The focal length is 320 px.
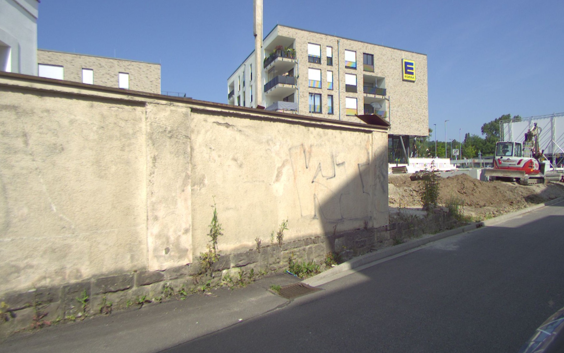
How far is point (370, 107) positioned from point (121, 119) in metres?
48.1

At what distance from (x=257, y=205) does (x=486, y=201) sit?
12669 millimetres

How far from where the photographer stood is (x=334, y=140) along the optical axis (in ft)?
19.9

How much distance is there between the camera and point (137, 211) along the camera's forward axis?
393cm

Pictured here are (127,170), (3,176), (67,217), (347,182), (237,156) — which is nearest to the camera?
(3,176)

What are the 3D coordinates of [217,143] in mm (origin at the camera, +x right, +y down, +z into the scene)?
(-911, -444, 4574)

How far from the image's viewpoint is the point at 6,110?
10.4ft

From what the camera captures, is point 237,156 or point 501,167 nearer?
point 237,156

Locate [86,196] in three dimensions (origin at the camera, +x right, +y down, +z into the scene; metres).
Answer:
(-2.17, 0.21, 3.63)

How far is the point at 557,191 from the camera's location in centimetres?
1797

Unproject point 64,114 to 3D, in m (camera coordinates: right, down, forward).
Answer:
(-2.31, -0.64, 3.46)

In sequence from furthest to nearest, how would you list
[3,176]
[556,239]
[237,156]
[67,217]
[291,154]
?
1. [556,239]
2. [291,154]
3. [237,156]
4. [67,217]
5. [3,176]

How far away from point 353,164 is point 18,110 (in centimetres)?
519

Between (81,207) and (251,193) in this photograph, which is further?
(251,193)

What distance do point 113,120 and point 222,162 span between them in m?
1.47

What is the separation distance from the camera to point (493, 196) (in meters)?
14.5

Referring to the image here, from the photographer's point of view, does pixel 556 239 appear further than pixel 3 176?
Yes

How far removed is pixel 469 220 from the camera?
10082 millimetres

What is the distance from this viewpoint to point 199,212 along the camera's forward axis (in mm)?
4393

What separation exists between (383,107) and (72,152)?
46383 mm

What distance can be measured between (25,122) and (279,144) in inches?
127

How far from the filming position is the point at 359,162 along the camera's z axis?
6504 millimetres

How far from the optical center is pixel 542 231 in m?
8.37
